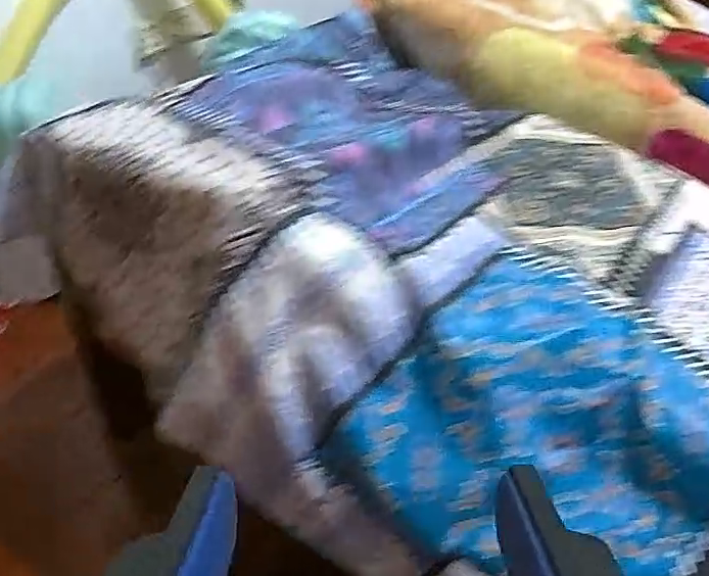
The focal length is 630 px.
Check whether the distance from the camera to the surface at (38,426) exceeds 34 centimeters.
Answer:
yes
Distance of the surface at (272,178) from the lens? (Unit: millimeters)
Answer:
419 millimeters
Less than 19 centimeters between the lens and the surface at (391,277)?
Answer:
no
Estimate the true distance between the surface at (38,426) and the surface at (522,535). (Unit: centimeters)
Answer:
87.1 centimeters
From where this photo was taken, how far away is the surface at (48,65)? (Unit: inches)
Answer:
40.2 inches
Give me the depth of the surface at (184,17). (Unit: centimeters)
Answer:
123.2 centimeters
